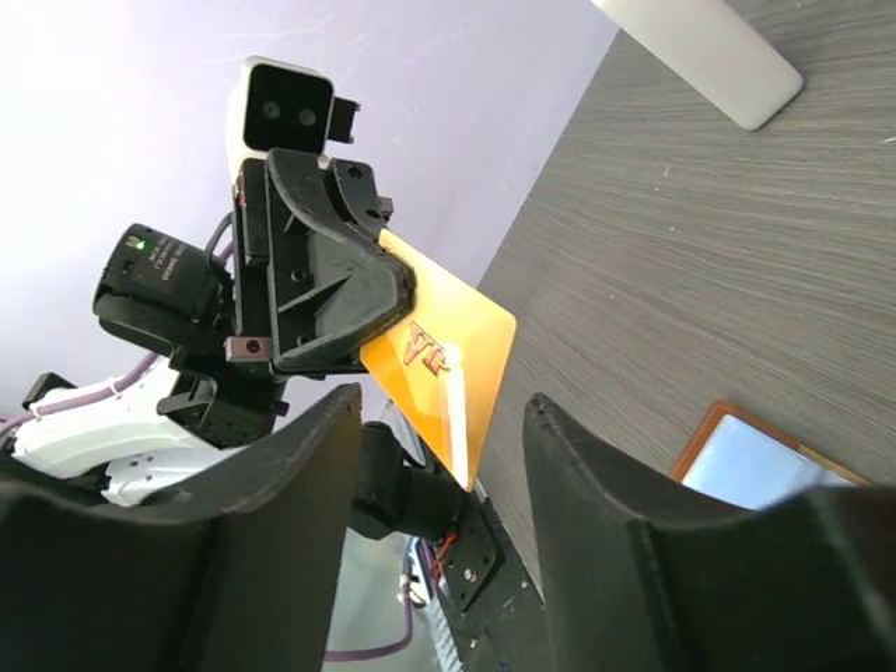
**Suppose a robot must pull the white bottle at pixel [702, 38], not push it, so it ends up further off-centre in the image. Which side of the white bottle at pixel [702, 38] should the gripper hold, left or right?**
right

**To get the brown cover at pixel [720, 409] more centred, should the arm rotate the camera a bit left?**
no

